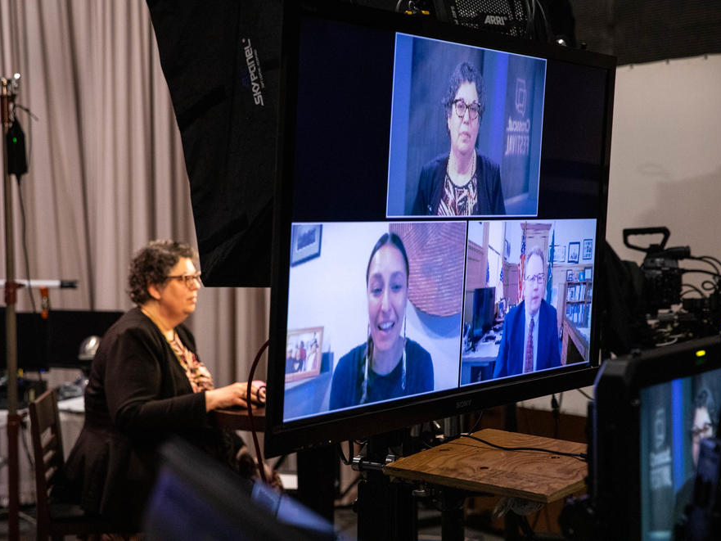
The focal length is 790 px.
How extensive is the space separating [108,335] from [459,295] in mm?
1716

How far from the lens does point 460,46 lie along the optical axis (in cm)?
155

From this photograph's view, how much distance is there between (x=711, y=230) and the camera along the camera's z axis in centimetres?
351

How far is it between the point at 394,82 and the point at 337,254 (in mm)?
335

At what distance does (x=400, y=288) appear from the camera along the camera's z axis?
1.47 metres

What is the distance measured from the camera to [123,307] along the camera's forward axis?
15.0 ft

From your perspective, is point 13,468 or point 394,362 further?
point 13,468

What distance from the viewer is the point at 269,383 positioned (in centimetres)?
131

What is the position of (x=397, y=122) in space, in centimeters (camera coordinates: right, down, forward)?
(7, -27, 145)

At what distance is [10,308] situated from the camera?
127 inches

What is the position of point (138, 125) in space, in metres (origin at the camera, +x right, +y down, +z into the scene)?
(-1.26, -0.82, 4.49)

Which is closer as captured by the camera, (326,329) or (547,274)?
(326,329)

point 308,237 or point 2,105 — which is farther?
point 2,105

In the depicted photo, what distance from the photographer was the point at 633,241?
368cm

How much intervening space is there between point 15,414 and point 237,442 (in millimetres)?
925

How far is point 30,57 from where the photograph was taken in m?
4.62

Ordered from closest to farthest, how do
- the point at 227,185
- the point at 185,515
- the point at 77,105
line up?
the point at 185,515, the point at 227,185, the point at 77,105

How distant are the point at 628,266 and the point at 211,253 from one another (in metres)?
1.65

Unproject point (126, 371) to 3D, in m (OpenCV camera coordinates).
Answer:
(-0.81, 0.35, 2.74)

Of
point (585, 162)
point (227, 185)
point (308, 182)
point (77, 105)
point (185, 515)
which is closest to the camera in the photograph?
point (185, 515)

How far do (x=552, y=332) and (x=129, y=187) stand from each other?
3.30m

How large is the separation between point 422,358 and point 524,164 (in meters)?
0.50

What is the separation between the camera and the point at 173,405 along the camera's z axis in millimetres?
2664
